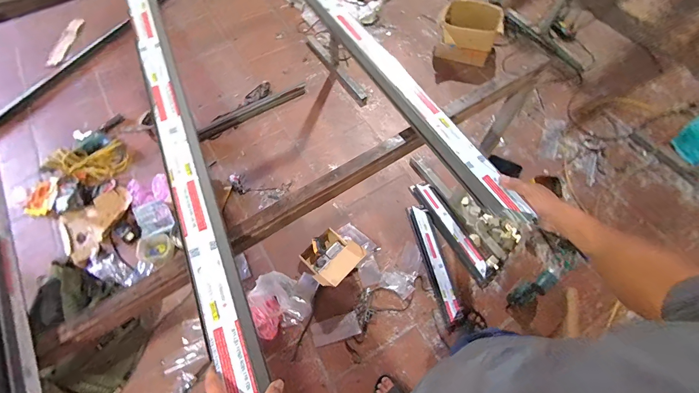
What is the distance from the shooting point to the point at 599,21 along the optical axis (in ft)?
7.13

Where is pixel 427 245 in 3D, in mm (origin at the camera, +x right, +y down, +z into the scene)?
(349, 217, 1495)

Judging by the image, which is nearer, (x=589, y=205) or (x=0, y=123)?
(x=589, y=205)

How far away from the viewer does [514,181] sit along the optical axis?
2.177ft

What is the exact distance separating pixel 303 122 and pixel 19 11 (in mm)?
1285

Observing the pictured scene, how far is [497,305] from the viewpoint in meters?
1.41

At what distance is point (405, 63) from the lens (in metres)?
2.11

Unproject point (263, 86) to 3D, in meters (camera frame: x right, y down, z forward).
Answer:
(-0.512, -0.655, 2.001)

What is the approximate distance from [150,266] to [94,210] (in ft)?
1.45

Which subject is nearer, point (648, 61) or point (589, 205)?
point (589, 205)

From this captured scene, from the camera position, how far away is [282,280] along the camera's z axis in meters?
1.42

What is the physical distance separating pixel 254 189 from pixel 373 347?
3.002ft

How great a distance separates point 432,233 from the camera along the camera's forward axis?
151.9cm

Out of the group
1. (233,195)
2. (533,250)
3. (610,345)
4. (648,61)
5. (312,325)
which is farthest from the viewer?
(648,61)

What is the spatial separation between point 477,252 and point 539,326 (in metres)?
0.36

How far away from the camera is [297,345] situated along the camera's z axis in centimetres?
131.9

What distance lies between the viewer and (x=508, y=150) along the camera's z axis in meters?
1.78

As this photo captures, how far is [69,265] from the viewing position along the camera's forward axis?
4.379ft

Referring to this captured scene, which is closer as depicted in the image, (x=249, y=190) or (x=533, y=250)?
(x=533, y=250)

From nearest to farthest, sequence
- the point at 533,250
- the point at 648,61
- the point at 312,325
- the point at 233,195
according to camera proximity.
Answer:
the point at 312,325 < the point at 533,250 < the point at 233,195 < the point at 648,61

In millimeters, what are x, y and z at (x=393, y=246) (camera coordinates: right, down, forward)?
(203, 231, 1543)

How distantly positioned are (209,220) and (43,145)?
1.77 m

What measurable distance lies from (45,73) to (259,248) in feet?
6.25
